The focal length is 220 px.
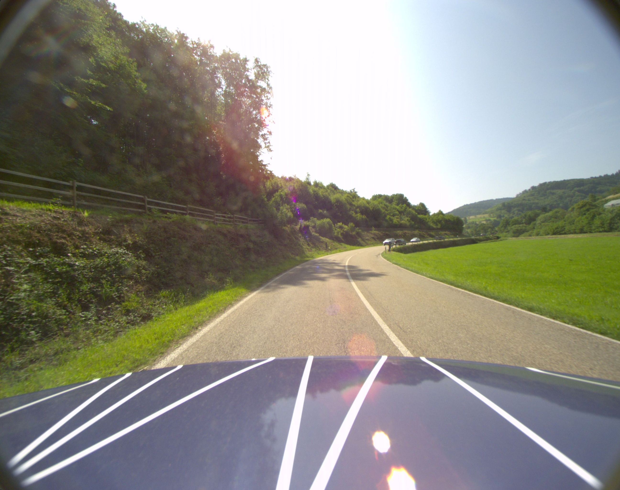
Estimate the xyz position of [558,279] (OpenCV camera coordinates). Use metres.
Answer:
(15.82, 2.03, 13.91)

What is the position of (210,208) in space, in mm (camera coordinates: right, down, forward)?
(-10418, -4082, 22575)

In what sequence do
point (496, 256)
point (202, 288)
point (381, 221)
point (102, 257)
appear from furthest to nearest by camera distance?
point (381, 221) > point (496, 256) > point (202, 288) > point (102, 257)

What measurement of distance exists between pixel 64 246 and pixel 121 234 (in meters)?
2.10

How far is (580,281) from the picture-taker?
13197 millimetres

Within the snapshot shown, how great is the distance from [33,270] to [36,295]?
2.39 feet

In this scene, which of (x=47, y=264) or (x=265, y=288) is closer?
(x=47, y=264)

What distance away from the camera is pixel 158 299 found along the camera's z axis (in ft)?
21.9

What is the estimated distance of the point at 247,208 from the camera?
32.8m

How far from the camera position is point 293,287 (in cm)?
862

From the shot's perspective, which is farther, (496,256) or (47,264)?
(496,256)

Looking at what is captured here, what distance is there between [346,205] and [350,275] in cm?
6251

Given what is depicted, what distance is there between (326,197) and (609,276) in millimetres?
57906

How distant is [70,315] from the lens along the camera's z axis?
486 cm

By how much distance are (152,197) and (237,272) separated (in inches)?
356

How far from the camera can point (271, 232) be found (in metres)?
23.3

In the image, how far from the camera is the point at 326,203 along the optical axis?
6621 centimetres

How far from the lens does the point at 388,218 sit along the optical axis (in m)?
79.6

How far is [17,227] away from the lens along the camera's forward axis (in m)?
5.36

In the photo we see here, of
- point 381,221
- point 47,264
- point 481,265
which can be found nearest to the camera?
point 47,264

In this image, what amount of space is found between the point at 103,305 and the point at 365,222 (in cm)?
7050

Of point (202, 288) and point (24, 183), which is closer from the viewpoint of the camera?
point (202, 288)

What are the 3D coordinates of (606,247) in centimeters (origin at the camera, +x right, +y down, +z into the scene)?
(3924, 5, 2897)
